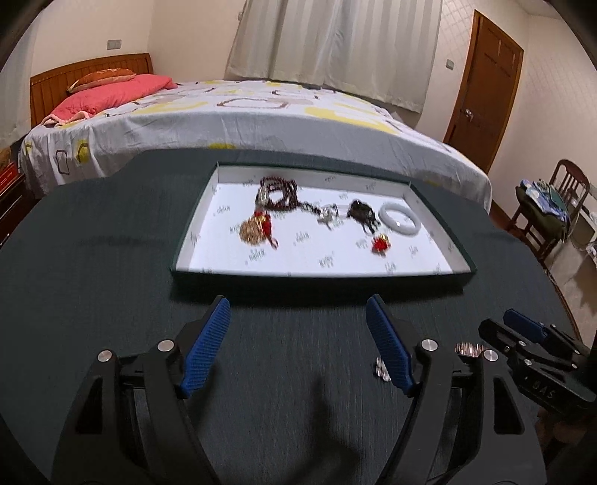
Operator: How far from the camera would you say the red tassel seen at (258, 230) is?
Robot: From the viewpoint of this photo, the red tassel seen at (258, 230) is 0.254 metres away.
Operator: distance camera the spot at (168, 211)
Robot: The photo places the spot at (168, 211) at a depth of 0.269 metres.
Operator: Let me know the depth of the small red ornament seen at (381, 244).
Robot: The small red ornament seen at (381, 244) lies at roughly 0.264 metres from the camera.
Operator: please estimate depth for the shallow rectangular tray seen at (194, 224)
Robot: Measured from the camera, the shallow rectangular tray seen at (194, 224) is 0.231 metres away.
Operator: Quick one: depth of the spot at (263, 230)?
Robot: The photo places the spot at (263, 230) at a depth of 0.255 metres.
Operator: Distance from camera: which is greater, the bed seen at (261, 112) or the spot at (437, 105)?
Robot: Between the spot at (437, 105) and the bed seen at (261, 112), the one that lies farther from the camera is the spot at (437, 105).
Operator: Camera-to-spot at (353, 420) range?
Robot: The camera sees the spot at (353, 420) at a depth of 0.126 metres.
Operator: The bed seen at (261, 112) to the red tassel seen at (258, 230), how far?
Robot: Going straight from the bed seen at (261, 112) to the red tassel seen at (258, 230) covers 0.391 metres.
